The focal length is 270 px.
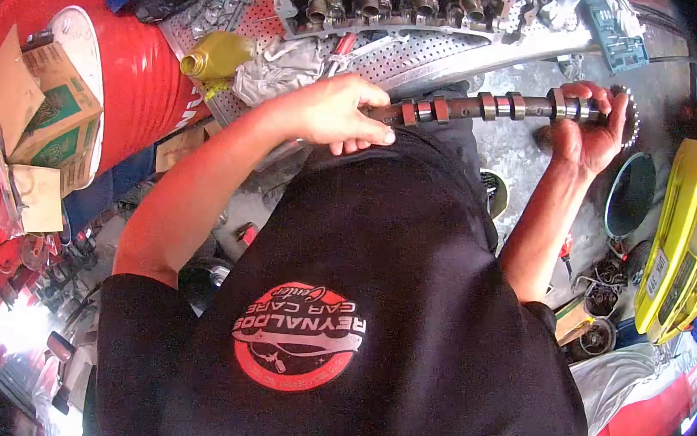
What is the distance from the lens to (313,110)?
226mm

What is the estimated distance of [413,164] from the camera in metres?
0.289

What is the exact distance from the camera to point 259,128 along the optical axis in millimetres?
217

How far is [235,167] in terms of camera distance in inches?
9.10

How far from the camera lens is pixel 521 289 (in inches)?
11.27

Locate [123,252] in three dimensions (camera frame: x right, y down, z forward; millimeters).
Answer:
(-228, 31, 195)

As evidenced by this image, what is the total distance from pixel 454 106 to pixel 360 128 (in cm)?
10.3

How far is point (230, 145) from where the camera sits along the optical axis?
0.215 m

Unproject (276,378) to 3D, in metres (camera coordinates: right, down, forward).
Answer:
(-0.037, 0.085, 0.117)

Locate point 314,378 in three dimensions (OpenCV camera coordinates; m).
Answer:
(-0.016, 0.083, 0.118)

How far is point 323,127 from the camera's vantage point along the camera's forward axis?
234 millimetres

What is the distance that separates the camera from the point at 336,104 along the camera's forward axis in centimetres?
22.7

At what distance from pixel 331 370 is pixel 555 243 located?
0.302 m

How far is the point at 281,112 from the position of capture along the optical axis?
0.715 ft
